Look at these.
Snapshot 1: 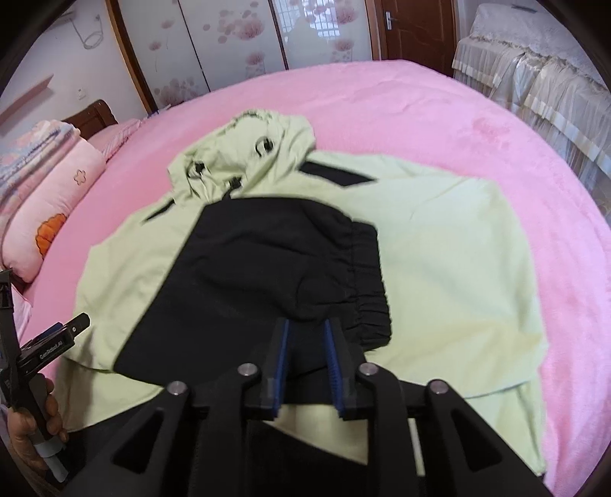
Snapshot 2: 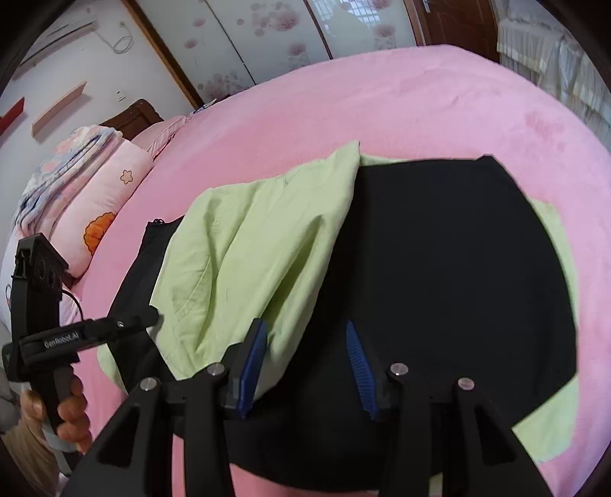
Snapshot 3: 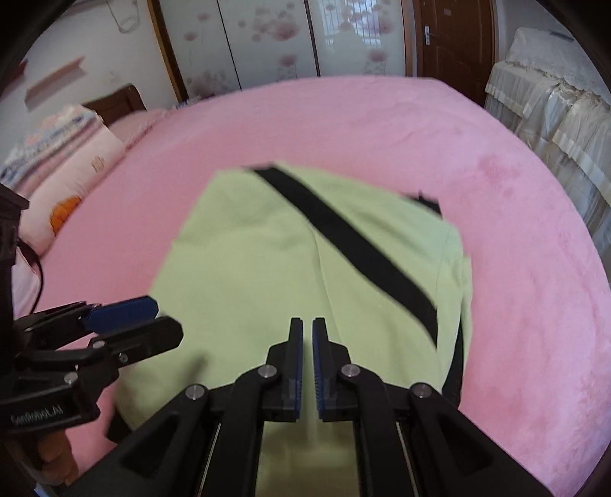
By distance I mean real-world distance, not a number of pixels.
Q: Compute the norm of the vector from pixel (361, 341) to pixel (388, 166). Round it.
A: 27 cm
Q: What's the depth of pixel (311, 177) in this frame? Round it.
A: 25 cm
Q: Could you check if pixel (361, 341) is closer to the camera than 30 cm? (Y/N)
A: Y
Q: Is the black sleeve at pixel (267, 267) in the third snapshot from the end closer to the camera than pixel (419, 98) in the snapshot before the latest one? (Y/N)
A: Y
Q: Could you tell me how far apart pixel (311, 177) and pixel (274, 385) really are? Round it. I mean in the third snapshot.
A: 23 cm
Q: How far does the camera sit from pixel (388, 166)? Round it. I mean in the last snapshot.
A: 31 cm
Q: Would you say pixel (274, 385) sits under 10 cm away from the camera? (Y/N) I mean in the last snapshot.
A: Y
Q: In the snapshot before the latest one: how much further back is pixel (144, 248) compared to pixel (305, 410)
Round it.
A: 21 cm
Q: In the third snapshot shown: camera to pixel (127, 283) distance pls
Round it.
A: 26 cm
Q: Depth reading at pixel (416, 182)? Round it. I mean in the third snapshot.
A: 28 cm
